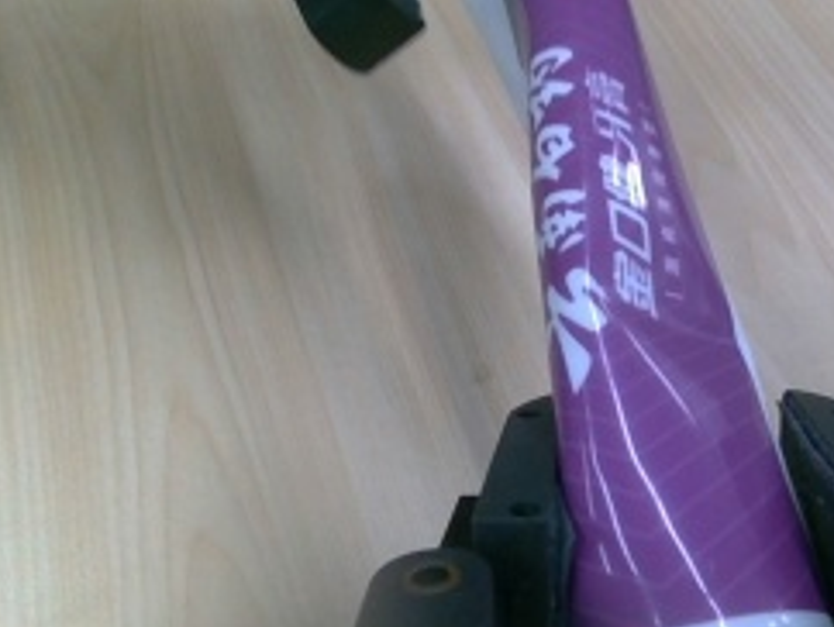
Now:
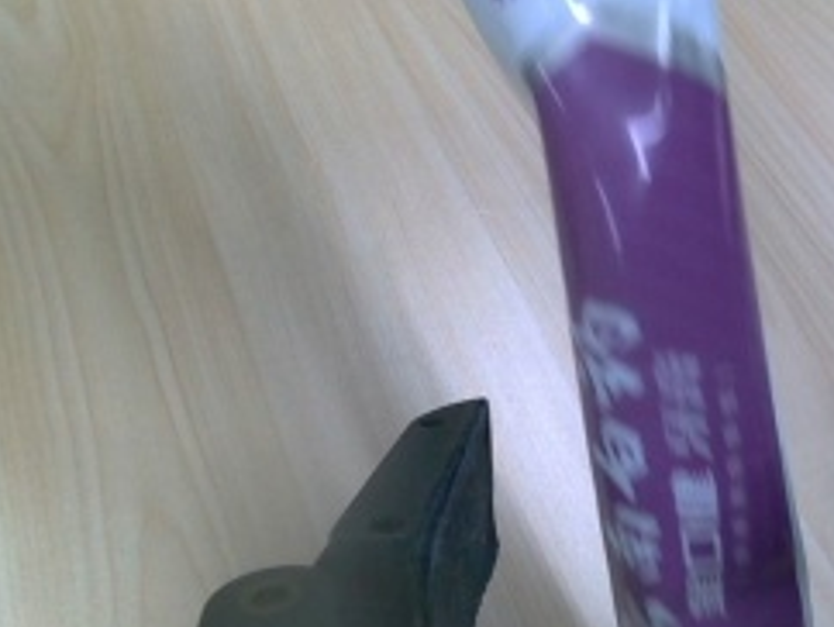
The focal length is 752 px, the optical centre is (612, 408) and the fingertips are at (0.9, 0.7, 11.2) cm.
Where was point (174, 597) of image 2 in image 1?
[197, 484]
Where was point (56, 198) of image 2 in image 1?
[100, 119]
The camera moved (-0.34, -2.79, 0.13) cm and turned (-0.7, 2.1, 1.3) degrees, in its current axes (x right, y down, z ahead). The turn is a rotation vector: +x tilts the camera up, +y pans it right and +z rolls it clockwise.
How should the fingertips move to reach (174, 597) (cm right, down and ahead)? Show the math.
Match in image 1: (197, 484)
Lens distortion: small
Without the rotation = (197, 484) rotated by (0.7, -2.1, -1.3) degrees = (163, 486)
Shift in y = 486 - 597 = -111 px
Pixels from centre = 486 - 408 = 78 px
Depth = (focal length * move down - pixels from centre * move ahead) / shift = (752 * (-2.79) - 78 * 0.13) / (-111) = (-2098.08 - 10.14) / (-111) = -2108.22 / (-111) = 19.0 cm
Right of the camera = (x - centre x) * depth / focal length = (174 - 612) * 19.0 / 752 = -11.1 cm
Down from the camera = (y - centre y) * depth / focal length = (597 - 408) * 19.0 / 752 = 4.8 cm
From the fingertips = (right, down, depth) - fingertips = (-11.1, 4.8, 19.0) - (0.9, 0.7, 11.2) = (-12.0, 4.1, 7.8) cm
Between the fingers? no
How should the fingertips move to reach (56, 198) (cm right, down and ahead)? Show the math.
Match in image 1: (100, 119)
Lens distortion: small
Without the rotation = (100, 119) rotated by (0.7, -2.1, -1.3) degrees = (49, 113)
Shift in y = 113 - 198 = -85 px
Pixels from centre = 113 - 408 = -295 px
Depth = (focal length * move down - pixels from centre * move ahead) / shift = (752 * (-2.79) - (-295) * 0.13) / (-85) = (-2098.08 - (-38.35)) / (-85) = -2059.73 / (-85) = 24.2 cm
Right of the camera ≈ -18.1 cm
Down from the camera ≈ -6.9 cm
From the fingertips = (right, down, depth) - fingertips = (-18.1, -6.9, 24.2) - (0.9, 0.7, 11.2) = (-19.0, -7.6, 13.0) cm
Between the fingers? no
